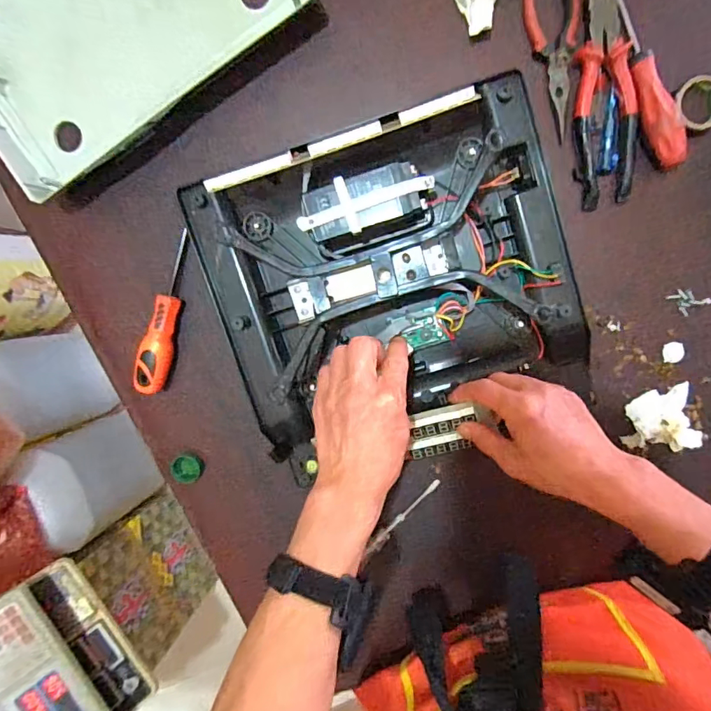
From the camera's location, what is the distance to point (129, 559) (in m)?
1.173

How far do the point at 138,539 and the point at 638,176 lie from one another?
50.07 inches

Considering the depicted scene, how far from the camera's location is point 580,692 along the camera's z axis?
1.172ft

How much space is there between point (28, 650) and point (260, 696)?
0.763 meters

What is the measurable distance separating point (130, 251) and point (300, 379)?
0.238 m

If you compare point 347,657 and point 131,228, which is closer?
point 347,657

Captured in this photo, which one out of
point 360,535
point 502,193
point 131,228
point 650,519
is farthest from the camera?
point 131,228

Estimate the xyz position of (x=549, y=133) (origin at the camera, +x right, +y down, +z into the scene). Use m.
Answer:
(0.194, -0.219, 0.458)

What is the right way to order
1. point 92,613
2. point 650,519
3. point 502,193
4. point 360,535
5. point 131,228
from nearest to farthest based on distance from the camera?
point 650,519 < point 360,535 < point 502,193 < point 131,228 < point 92,613

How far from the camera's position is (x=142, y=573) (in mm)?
1193

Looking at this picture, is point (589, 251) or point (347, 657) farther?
point (589, 251)

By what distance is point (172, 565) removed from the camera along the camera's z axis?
128.0 cm

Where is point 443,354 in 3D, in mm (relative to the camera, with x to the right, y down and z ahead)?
(93, -1, 488)

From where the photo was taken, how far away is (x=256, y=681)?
0.316 m

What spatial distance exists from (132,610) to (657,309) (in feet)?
4.013

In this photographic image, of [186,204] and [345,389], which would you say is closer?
[345,389]

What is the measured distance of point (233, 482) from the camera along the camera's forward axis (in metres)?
0.542

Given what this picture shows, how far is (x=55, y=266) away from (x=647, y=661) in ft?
2.284

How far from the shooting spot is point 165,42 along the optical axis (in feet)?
1.658

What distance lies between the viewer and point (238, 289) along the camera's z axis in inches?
19.11

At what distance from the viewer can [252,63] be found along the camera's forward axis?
19.44 inches

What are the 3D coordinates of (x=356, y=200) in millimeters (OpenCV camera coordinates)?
(2, -136, 425)

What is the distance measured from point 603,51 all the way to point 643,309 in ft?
0.804
